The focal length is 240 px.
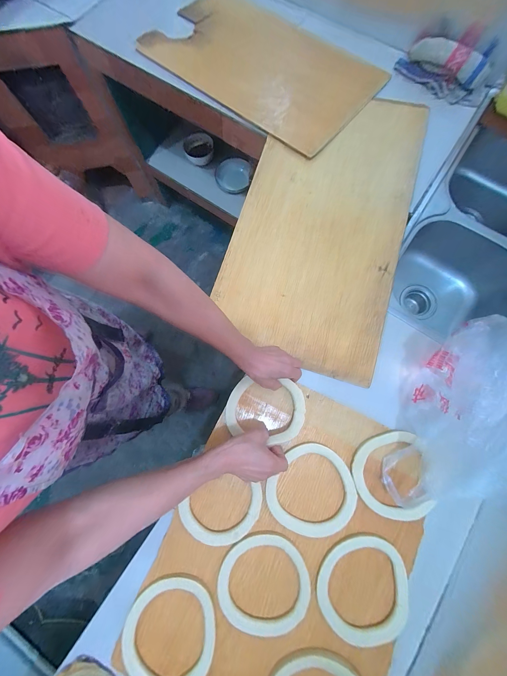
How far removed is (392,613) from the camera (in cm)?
42.8

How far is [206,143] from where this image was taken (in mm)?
1190

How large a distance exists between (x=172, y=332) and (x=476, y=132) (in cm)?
142.1

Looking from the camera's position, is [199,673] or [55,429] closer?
[55,429]

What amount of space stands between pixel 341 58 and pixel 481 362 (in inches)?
37.69

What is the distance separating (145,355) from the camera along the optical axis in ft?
2.507

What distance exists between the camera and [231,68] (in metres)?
0.784

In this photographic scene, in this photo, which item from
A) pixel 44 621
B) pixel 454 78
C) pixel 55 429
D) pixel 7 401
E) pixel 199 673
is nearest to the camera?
pixel 7 401

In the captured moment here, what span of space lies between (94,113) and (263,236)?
48.76 inches

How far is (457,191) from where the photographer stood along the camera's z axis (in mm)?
956

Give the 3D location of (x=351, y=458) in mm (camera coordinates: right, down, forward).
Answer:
(201, 247, 493)

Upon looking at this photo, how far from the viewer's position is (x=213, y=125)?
0.756m

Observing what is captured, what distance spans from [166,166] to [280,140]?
0.835 metres

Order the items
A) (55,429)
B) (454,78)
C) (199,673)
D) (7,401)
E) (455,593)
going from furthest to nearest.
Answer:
(454,78)
(455,593)
(199,673)
(55,429)
(7,401)

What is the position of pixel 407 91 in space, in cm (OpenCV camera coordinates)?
(48.5, -77.9, 76.0)

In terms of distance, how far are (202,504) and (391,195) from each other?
847mm

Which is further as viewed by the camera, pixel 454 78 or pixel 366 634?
pixel 454 78

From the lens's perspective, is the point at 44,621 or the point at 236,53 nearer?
the point at 236,53

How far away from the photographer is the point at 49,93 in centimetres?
110.1

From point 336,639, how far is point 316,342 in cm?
55.2

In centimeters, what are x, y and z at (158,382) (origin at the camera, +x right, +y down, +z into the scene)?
(-30.6, 14.2, 77.5)

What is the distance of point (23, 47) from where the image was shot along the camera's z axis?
986 mm

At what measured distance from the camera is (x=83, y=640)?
43.6 cm
